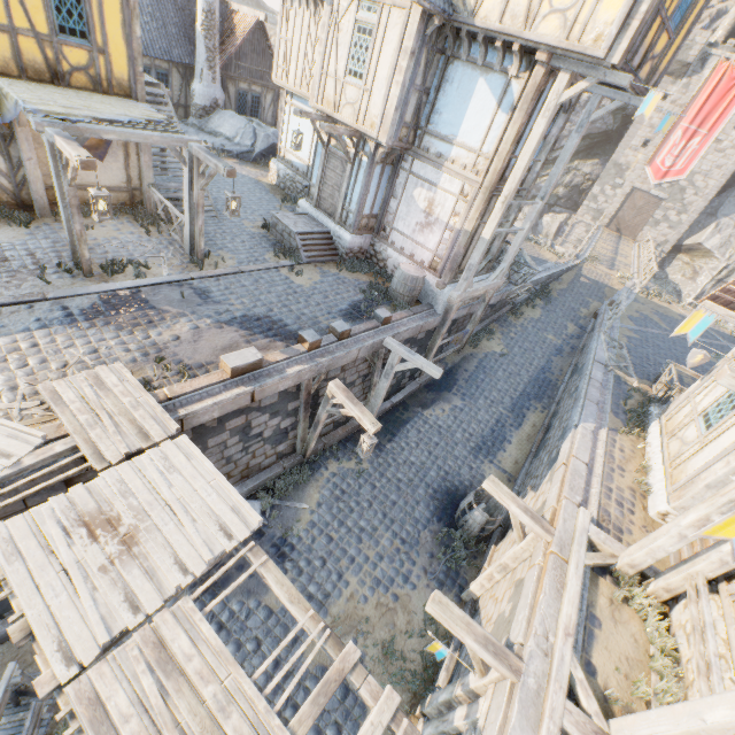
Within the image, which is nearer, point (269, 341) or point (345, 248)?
point (269, 341)

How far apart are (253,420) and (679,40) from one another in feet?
45.1

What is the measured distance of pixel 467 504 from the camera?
1086 centimetres

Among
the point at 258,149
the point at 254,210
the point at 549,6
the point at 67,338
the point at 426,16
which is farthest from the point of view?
the point at 258,149

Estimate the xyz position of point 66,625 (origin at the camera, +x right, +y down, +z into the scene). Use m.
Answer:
(-3.19, 2.73, 3.88)

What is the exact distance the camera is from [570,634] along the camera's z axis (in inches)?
208

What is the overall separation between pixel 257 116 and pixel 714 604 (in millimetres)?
28759

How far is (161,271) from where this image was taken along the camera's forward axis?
9.71 metres

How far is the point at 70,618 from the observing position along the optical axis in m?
3.94

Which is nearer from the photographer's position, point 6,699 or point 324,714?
point 6,699

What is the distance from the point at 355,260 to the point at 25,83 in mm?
9200

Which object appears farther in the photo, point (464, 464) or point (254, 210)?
point (254, 210)

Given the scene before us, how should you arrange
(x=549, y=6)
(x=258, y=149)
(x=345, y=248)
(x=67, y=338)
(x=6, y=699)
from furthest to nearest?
(x=258, y=149), (x=345, y=248), (x=549, y=6), (x=67, y=338), (x=6, y=699)

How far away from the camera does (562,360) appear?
16.5 meters

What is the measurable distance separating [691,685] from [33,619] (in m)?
8.34

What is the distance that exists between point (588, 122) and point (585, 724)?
1327 centimetres

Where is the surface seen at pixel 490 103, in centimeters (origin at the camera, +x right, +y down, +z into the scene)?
(322, -688, 959)

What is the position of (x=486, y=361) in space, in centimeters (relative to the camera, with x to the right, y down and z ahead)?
(503, -27, 1556)

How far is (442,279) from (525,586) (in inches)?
341

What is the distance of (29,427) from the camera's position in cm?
535

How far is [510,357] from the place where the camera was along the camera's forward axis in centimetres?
1600

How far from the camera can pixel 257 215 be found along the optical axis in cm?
1445

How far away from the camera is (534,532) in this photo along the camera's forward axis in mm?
6828
